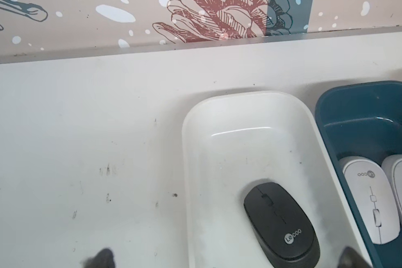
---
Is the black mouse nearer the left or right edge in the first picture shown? right
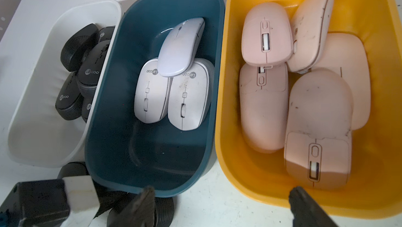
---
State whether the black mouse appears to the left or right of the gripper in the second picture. left
